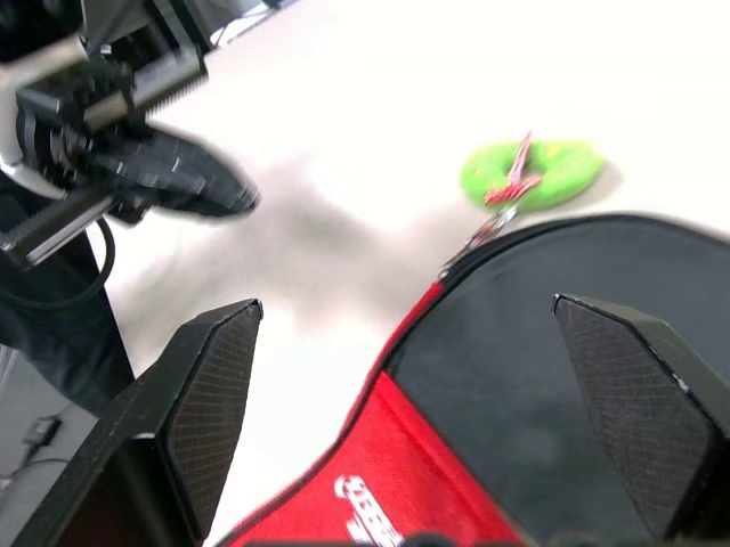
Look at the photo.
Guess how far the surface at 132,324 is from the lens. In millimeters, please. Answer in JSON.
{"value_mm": 291}
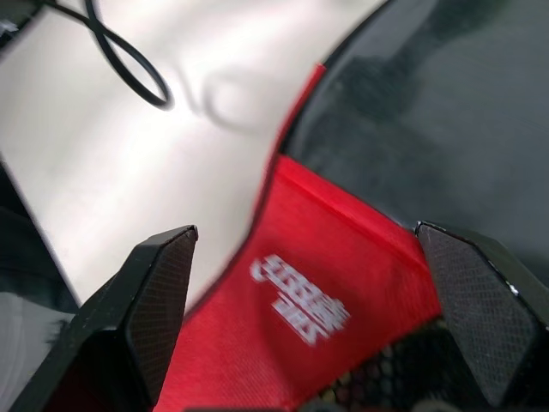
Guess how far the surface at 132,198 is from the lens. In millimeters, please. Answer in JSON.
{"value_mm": 210}
